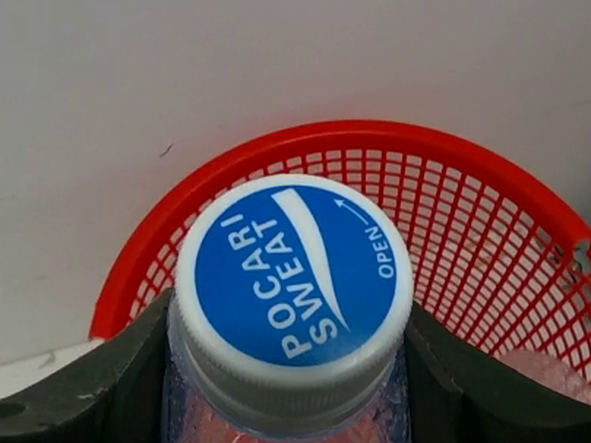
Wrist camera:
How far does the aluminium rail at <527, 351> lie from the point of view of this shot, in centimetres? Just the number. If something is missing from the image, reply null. null
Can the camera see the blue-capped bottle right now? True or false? true
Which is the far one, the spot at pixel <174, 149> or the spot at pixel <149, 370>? spot at pixel <174, 149>
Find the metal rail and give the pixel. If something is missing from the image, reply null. null
